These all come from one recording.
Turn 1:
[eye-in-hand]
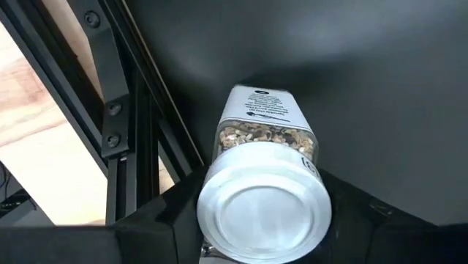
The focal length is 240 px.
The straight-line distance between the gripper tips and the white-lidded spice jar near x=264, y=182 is 3.5 cm.
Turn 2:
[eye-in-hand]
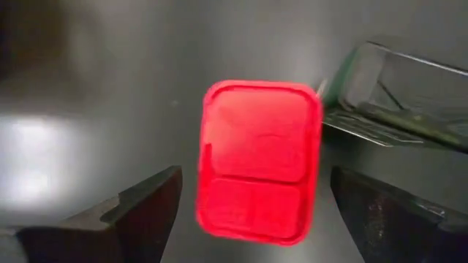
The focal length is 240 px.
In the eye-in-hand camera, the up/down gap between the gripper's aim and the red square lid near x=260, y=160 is 1.2 cm up.
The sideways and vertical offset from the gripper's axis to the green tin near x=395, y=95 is 9.9 cm right and 2.5 cm up.
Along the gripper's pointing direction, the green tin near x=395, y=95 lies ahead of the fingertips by 6.4 cm.
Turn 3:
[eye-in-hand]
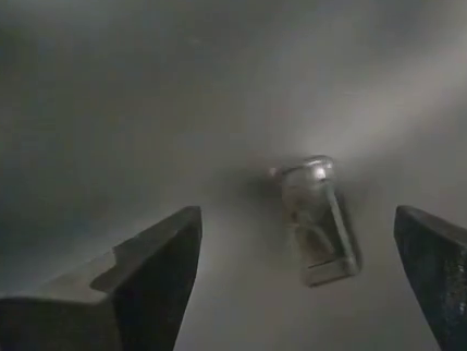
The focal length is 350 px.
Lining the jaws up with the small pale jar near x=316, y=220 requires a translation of 2.3 cm right and 7.0 cm down.
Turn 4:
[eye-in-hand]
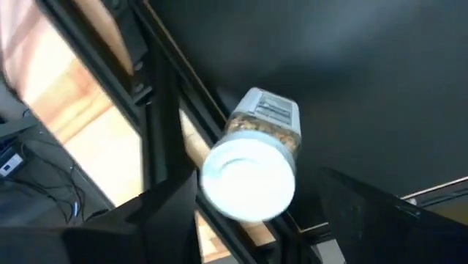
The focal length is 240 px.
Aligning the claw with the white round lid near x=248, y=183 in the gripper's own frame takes 0.4 cm left and 0.4 cm down.
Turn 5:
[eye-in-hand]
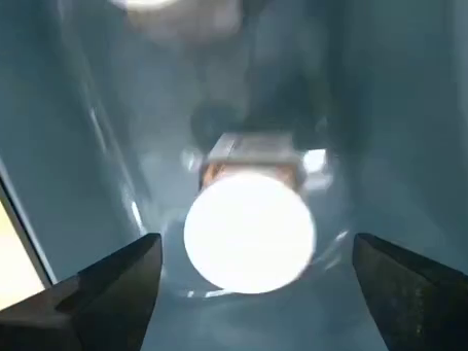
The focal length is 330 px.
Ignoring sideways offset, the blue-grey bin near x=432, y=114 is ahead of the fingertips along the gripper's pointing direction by 10.4 cm.
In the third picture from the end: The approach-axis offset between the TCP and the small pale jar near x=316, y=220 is 12.1 cm.
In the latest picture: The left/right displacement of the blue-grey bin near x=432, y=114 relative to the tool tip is 11.1 cm right.
